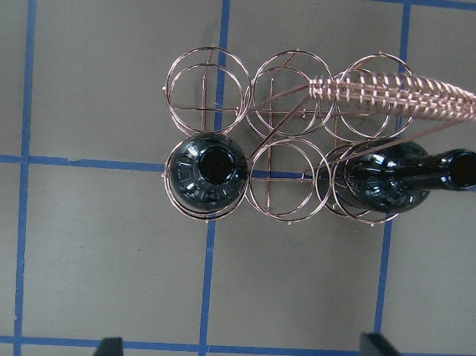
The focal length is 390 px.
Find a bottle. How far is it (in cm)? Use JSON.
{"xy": [209, 171], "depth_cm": 25.1}
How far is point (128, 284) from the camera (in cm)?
51.2
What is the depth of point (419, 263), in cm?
52.9
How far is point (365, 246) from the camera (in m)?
0.523
